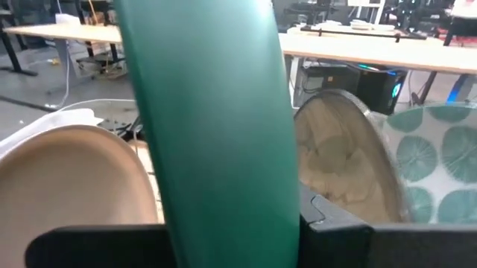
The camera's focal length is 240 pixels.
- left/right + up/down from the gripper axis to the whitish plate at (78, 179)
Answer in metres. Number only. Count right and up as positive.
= -0.17, -0.07
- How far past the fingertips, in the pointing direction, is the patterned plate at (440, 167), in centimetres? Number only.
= 4
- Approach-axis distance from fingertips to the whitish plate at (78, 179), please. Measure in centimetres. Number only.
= 11
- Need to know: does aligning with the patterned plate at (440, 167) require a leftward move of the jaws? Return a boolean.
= false
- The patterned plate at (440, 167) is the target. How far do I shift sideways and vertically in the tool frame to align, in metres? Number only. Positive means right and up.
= 0.12, -0.02
